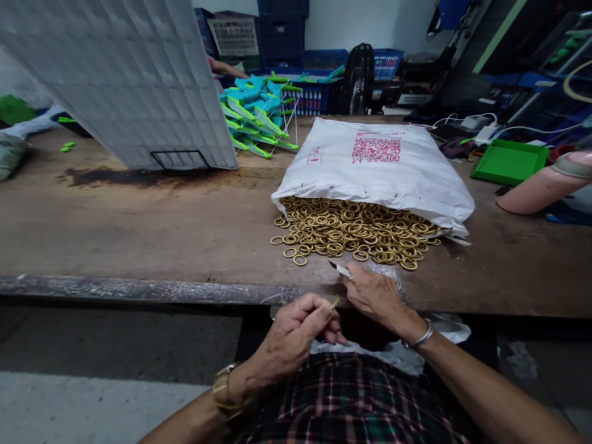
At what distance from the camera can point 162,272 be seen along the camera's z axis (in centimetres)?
38.7

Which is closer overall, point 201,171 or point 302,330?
point 302,330

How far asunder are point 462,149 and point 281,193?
70.8cm

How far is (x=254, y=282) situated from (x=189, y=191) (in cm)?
42.2

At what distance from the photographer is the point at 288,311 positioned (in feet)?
0.724

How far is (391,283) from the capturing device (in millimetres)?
297

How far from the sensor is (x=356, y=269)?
0.305m

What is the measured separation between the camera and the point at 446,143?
27.57 inches

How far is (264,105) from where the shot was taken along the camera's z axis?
70.7 centimetres

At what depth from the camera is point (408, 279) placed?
1.181 feet

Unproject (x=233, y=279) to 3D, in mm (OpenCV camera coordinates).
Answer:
(-119, 144, 368)

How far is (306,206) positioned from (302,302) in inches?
11.91

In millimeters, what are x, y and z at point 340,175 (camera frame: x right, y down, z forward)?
(98, -136, 422)

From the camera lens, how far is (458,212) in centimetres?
41.3

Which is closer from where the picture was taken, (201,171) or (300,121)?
(201,171)

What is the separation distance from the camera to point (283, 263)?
1.266ft

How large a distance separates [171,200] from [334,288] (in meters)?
0.526

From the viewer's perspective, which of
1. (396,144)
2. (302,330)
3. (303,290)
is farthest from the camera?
(396,144)

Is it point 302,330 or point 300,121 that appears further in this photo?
point 300,121

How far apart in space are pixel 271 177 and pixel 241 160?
0.615 ft

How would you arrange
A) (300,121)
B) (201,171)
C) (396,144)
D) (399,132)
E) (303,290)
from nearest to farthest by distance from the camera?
1. (303,290)
2. (396,144)
3. (201,171)
4. (399,132)
5. (300,121)

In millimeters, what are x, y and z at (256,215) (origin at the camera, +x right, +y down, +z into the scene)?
(-100, -21, 491)

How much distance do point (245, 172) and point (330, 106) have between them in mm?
1029
